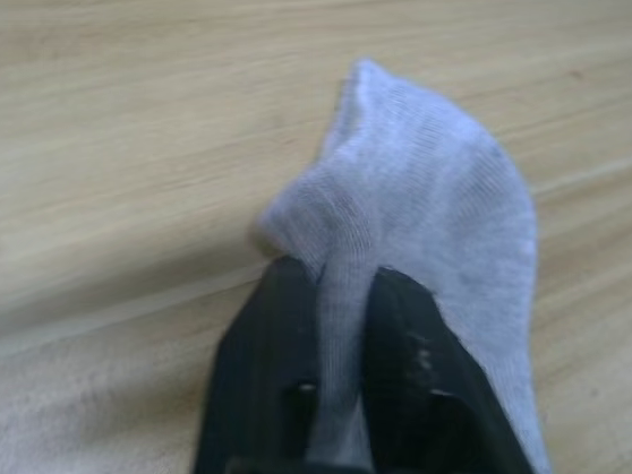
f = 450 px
### Is the grey sock near (424, 192) nearer than 2.1 inches to the camera or not?
No

### Determine whether the surface at (250, 79) or the surface at (112, 402) is closer to the camera.
surface at (112, 402)

### Camera distance of the surface at (32, 294)? Give it in inches. Leave out the unit.
3.9

### Let me know the depth of the surface at (34, 121). Give it in inches. Leave out the unit.
4.5

### Depth estimate for the surface at (400, 328), please. Give it in inches. Leave out the unit.
2.9

